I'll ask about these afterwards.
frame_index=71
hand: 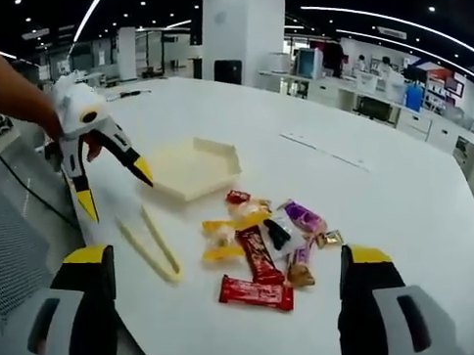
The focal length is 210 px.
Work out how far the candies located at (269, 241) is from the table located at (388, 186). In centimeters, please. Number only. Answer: 35.0
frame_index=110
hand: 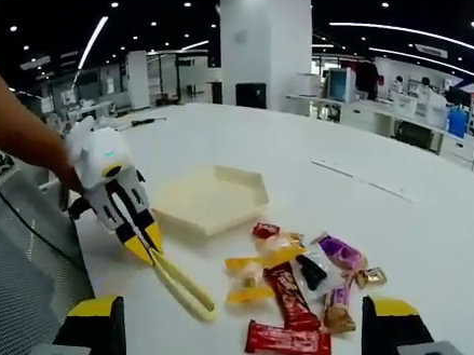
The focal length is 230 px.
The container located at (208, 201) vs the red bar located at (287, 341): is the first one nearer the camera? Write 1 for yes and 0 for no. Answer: 0
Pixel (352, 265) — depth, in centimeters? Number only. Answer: 24.7
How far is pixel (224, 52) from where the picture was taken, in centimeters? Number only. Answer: 332.7
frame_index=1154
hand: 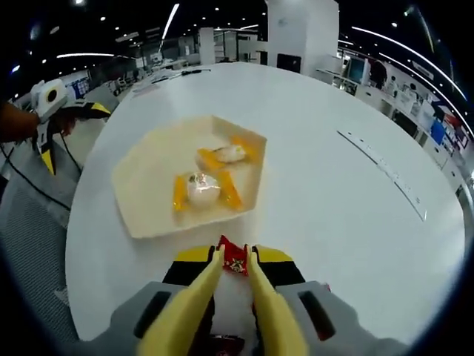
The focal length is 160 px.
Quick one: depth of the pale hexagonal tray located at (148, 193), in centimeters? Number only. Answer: 18.4
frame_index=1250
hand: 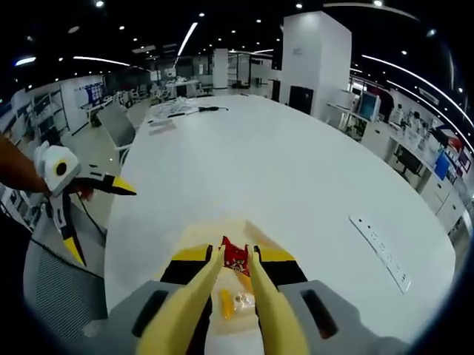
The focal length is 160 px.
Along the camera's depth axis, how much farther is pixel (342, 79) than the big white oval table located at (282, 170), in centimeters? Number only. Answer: 158.6
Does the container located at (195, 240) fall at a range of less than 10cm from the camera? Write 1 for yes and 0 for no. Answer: 0
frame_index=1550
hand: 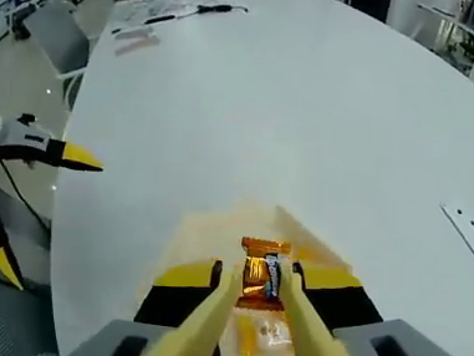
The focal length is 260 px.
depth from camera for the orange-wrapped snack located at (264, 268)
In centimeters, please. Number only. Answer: 12.6
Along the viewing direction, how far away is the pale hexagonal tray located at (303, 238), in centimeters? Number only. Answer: 29.0
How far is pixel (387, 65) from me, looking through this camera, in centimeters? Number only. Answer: 61.7
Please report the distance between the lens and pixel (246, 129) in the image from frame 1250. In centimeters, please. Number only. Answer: 73.1
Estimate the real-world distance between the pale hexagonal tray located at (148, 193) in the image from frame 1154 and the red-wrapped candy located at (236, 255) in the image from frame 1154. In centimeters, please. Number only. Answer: 13.7
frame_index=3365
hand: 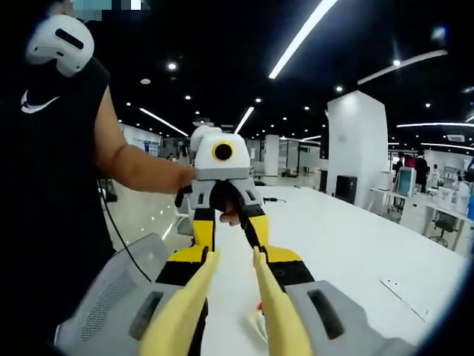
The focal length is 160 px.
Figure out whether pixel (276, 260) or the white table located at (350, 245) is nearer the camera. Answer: pixel (276, 260)
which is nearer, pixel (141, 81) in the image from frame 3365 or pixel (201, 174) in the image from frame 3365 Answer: pixel (201, 174) in the image from frame 3365
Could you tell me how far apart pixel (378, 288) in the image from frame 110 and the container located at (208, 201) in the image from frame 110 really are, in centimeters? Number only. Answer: 32.3
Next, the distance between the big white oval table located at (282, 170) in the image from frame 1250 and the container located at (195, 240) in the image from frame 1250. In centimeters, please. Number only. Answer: 32.8
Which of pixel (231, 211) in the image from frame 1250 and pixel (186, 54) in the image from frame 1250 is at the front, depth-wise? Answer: pixel (231, 211) in the image from frame 1250
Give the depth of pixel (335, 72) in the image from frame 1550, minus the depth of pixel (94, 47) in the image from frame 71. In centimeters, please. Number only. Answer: -385.8
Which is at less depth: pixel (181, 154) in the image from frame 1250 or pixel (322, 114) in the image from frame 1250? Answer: pixel (181, 154) in the image from frame 1250
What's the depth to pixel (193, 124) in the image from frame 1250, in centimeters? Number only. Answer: 78.1
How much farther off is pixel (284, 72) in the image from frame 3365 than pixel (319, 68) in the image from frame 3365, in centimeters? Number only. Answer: 39.5
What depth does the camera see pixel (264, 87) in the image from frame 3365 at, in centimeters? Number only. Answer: 317.0
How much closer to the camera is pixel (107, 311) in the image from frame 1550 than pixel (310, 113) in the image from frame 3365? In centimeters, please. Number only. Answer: 397.4
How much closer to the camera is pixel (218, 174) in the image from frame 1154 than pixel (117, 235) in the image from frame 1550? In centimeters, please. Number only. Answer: 14.0
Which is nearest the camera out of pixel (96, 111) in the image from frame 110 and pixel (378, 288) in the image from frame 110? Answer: pixel (378, 288) in the image from frame 110
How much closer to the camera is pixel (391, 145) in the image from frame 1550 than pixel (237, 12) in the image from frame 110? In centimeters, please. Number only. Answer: 244.8
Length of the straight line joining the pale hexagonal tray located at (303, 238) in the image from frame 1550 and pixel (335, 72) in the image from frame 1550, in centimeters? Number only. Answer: 46.0
